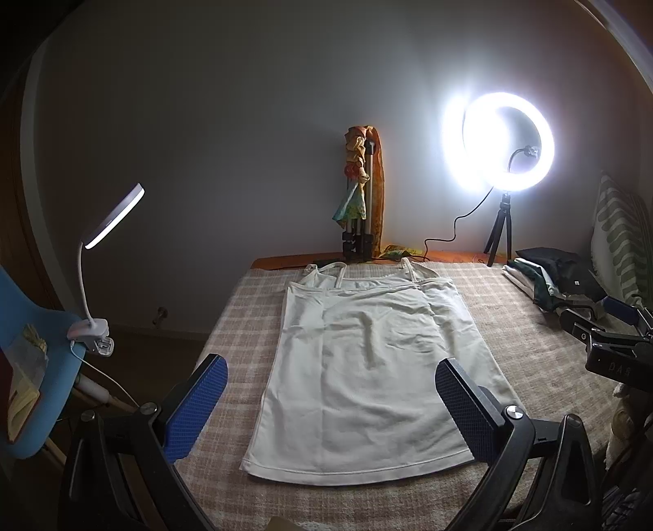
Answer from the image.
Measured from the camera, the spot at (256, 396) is 32 centimetres away.
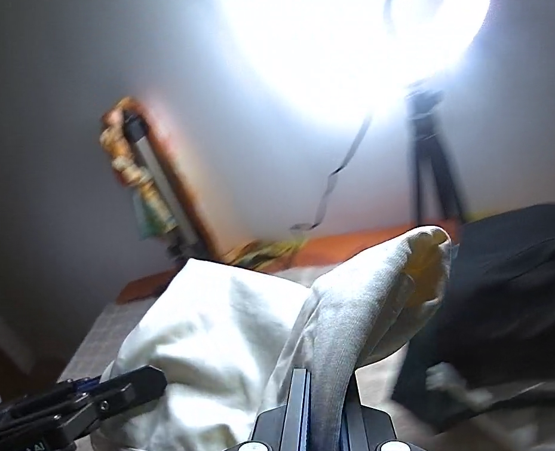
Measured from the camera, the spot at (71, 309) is 114 centimetres away.
